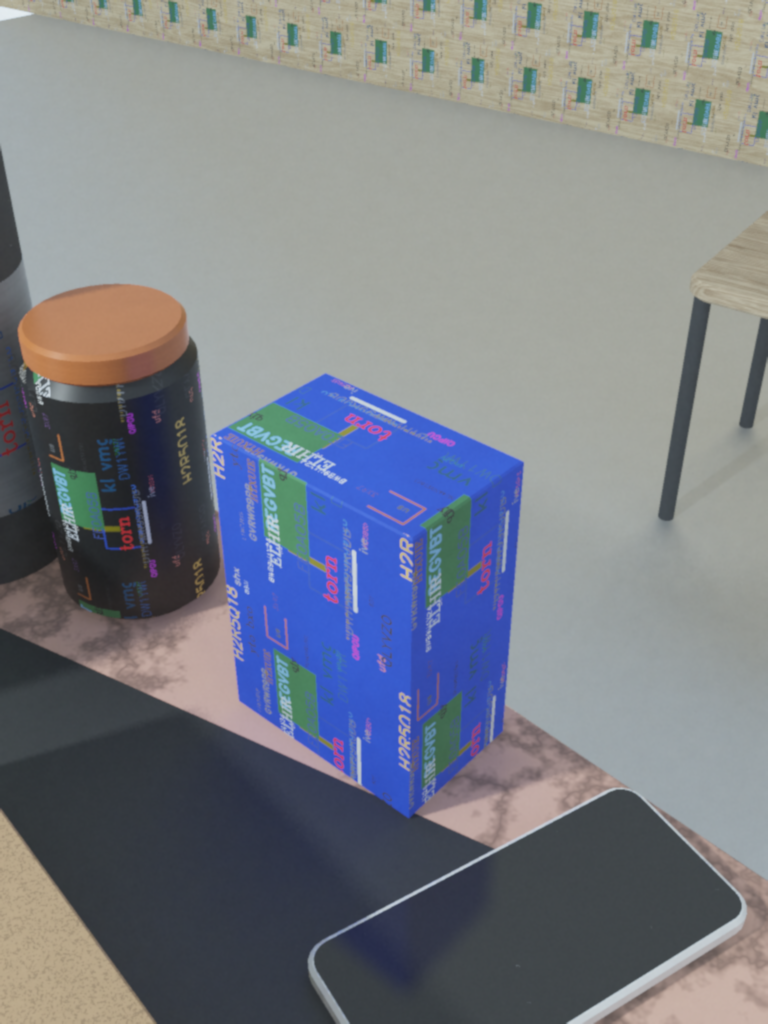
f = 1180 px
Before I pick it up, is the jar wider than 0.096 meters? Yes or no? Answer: No
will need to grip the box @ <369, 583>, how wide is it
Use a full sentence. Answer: The breadth of the box @ <369, 583> is about 0.118 meters.
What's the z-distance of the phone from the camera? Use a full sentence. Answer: The photo places the phone at a depth of 0.425 meters.
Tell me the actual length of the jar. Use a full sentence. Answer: Physically, the jar is about 0.158 meters in length.
